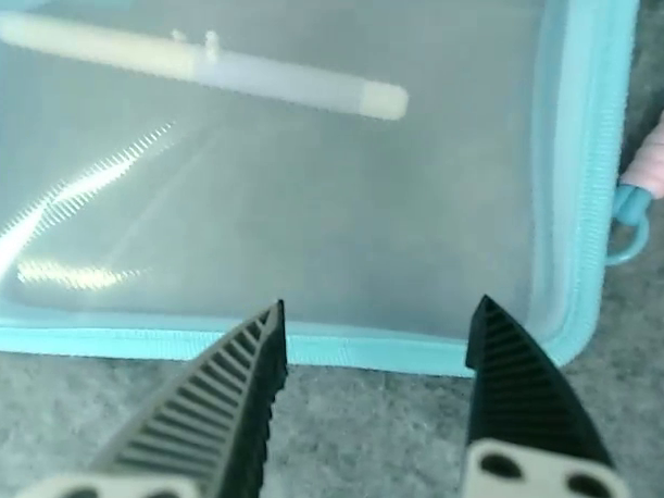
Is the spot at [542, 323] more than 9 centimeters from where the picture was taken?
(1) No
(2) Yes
(2) Yes
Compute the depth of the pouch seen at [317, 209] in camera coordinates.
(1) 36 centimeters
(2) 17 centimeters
(2) 17 centimeters
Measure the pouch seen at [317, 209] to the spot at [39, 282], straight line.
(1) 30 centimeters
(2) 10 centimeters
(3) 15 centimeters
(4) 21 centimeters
(2) 10 centimeters
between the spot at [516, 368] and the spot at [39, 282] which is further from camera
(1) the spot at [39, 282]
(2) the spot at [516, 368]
(1) the spot at [39, 282]
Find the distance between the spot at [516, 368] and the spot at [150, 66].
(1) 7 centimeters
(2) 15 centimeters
(2) 15 centimeters
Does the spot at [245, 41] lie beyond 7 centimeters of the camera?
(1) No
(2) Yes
(2) Yes
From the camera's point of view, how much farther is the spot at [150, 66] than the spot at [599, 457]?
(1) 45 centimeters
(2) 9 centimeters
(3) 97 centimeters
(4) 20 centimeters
(2) 9 centimeters
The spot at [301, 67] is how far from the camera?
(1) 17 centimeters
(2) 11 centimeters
(1) 17 centimeters
